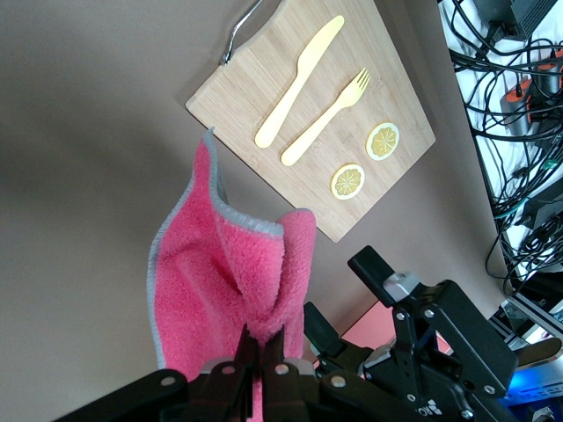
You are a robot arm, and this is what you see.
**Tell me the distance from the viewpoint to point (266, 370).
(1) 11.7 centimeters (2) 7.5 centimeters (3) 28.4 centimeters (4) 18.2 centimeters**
(1)

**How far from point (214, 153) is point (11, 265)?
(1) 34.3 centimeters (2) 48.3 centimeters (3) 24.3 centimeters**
(1)

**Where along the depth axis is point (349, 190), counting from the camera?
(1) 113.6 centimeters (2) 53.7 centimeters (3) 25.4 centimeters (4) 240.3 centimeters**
(2)

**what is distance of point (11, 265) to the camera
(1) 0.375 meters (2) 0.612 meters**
(1)

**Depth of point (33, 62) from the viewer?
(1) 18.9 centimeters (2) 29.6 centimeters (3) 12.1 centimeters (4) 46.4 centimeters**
(2)

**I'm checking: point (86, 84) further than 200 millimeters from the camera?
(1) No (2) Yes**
(2)

